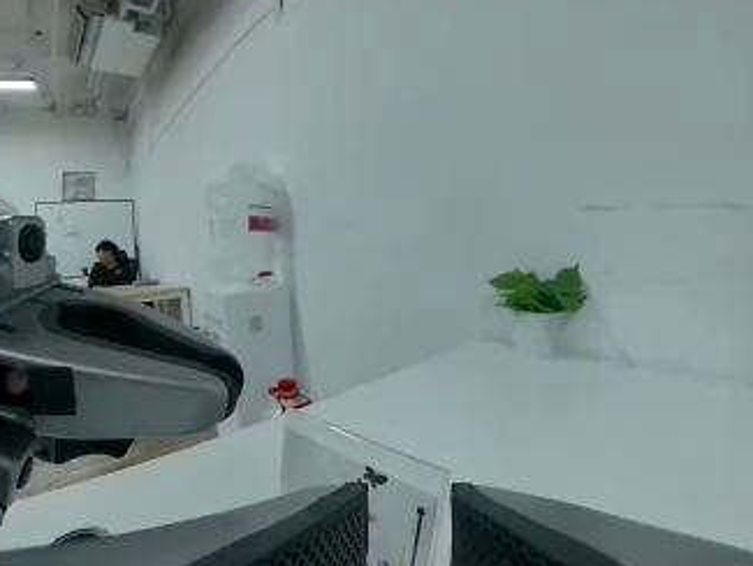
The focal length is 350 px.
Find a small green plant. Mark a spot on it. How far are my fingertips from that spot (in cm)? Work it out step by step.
Where the fingertips would meet: pixel (397, 470), depth ≈ 10.7 cm
Small green plant: pixel (524, 293), depth ≈ 65.4 cm
Forward = object depth - fingertip depth = 65.4 - 10.7 = 54.7 cm
Right of the fingertips ≈ 20.8 cm
Down from the fingertips ≈ -7.6 cm
Total distance = sqrt(forward^2 + right^2 + down^2) = sqrt(54.7^2 + 20.8^2 + (-7.6)^2) = 59.0 cm
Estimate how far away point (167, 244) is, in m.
2.51
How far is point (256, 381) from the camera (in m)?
1.25
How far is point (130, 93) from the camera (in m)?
3.12
